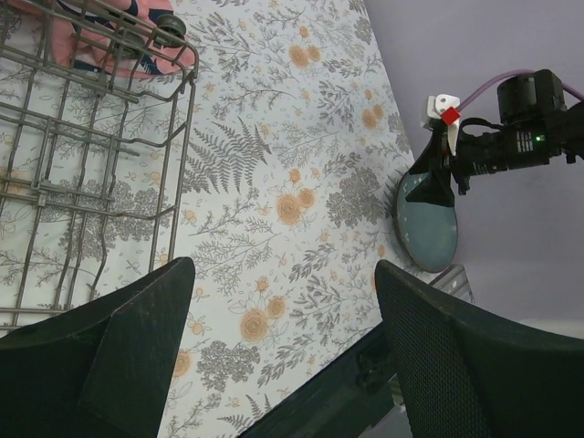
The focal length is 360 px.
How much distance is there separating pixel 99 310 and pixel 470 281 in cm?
85.5

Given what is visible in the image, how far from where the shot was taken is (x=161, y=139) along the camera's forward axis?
0.428 meters

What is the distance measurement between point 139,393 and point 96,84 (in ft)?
1.233

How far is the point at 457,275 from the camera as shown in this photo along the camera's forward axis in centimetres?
78.3

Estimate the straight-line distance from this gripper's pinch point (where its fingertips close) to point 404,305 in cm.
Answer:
5.5

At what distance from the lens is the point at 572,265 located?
645 mm

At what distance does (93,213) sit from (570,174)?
0.732 meters

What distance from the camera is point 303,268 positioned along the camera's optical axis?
20.78 inches

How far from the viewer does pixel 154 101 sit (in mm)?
429

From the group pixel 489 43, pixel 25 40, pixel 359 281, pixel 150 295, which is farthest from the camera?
pixel 489 43

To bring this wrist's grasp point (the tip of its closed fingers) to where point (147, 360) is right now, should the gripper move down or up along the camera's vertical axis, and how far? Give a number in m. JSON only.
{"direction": "down", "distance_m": 0.021}

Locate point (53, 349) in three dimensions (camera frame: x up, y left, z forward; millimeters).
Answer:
(-22, 40, 61)

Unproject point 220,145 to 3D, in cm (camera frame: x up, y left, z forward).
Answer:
(10.2, 8.6, 47.5)

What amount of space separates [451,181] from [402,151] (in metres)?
0.217

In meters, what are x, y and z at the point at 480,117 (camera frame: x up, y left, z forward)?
(0.201, -0.375, 0.680)

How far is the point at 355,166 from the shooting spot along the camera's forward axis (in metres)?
0.636

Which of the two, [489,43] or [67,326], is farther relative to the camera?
[489,43]

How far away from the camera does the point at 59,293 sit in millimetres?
338

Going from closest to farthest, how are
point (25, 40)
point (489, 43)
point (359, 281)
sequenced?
point (25, 40)
point (359, 281)
point (489, 43)

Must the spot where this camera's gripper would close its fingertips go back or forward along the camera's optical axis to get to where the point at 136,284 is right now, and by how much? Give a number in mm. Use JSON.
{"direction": "back", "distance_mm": 40}

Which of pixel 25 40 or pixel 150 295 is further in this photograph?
pixel 25 40

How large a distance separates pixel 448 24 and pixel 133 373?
79.7 centimetres

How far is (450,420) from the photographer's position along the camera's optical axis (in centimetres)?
8.1

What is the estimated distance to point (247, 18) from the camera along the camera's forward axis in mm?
539

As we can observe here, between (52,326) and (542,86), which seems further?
(542,86)

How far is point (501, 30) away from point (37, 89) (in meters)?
0.710

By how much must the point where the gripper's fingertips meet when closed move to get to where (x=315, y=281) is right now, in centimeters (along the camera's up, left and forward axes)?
(-7.1, -4.7, 38.8)
